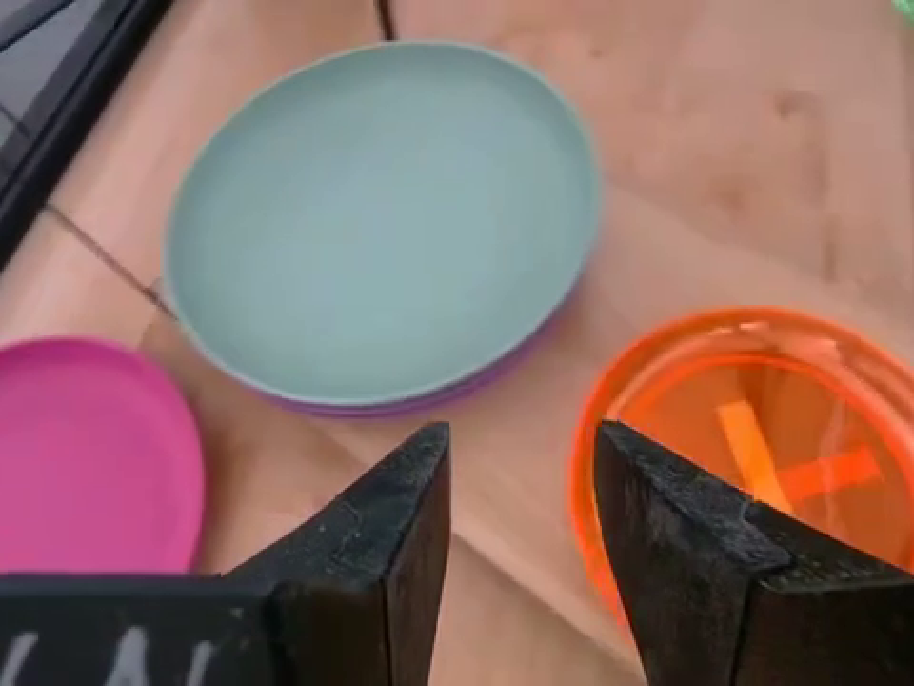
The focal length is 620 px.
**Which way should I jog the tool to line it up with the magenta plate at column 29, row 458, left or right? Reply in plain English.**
For alignment with the magenta plate at column 29, row 458, the direction of travel is left.

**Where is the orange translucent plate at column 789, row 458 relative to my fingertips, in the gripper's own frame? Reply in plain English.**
In the end effector's own frame, reaching the orange translucent plate at column 789, row 458 takes a move of 121mm to the right, 73mm down and 126mm forward.

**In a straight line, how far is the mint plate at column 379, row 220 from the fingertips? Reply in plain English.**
The mint plate at column 379, row 220 lies roughly 217mm from the fingertips.

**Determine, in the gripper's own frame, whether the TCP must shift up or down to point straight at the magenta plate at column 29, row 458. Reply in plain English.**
In the gripper's frame, pointing straight at the magenta plate at column 29, row 458 requires the gripper to move down.

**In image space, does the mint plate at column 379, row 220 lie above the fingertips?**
Yes.

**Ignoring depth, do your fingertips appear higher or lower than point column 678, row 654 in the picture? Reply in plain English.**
In the picture, the fingertips appear higher than point column 678, row 654.

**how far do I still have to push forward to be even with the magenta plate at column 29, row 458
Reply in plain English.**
For the fingertips to be even with the magenta plate at column 29, row 458, the arm must advance 186mm.

